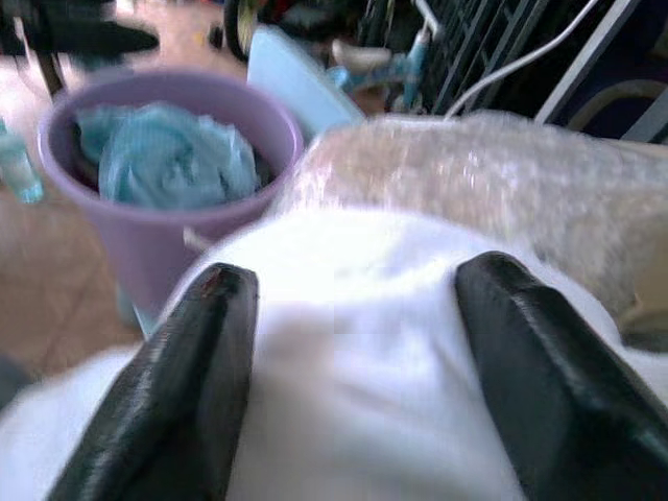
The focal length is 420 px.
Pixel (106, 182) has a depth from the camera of 20 inches.
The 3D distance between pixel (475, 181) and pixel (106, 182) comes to 18 inches.
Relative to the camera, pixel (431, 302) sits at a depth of 4 inches.
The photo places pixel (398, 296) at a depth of 4 inches.
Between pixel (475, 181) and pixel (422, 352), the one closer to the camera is pixel (422, 352).
